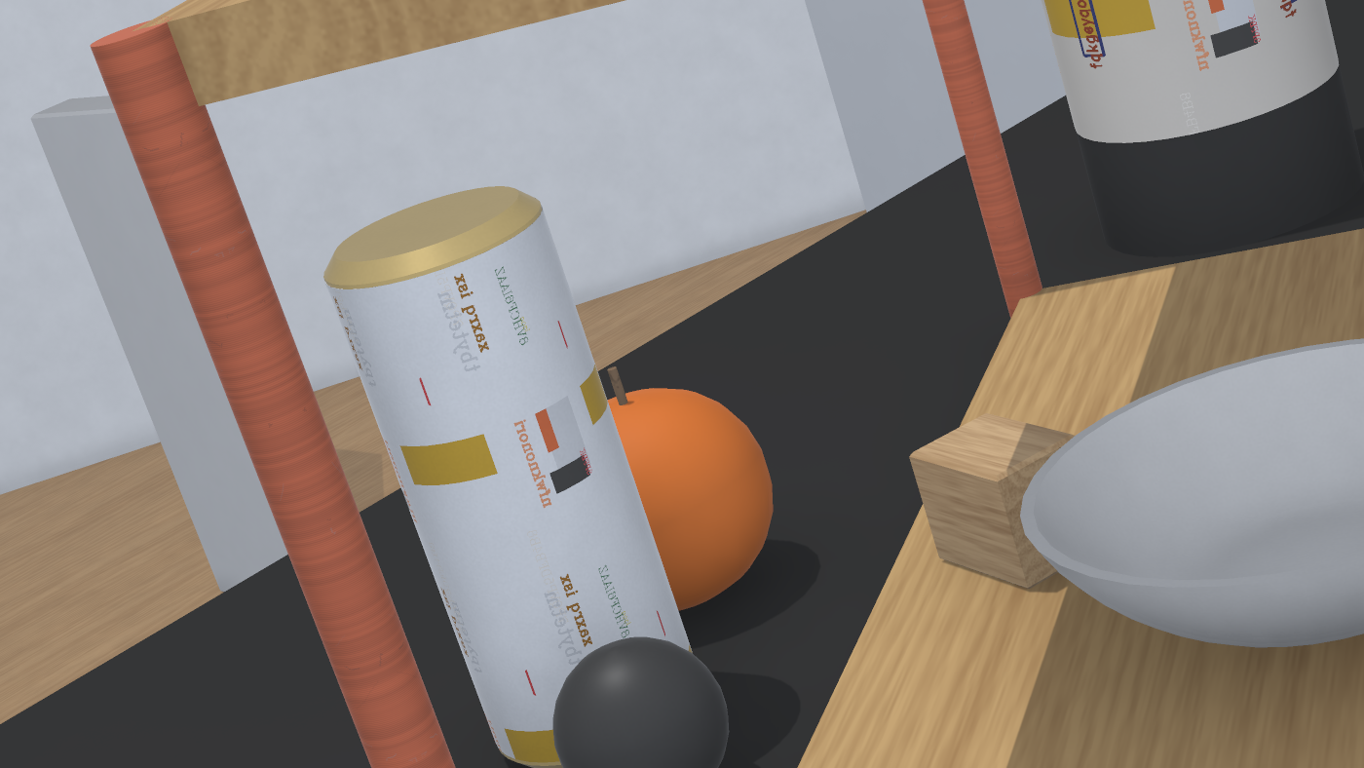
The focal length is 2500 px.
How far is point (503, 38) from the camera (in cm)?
397.5
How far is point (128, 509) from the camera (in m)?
3.822
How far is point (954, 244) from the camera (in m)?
0.897
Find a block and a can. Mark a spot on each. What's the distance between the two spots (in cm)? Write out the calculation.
Block: at (985, 495), depth ≈ 58.4 cm
Can: at (502, 448), depth ≈ 56.8 cm
Gap in the image plane ≈ 11.2 cm
Depth gap = 58.4 - 56.8 = 1.6 cm
Straight-line distance = √(gap in the image plane² + depth gap²) = √(11.2² + 1.6²) = 11.3 cm
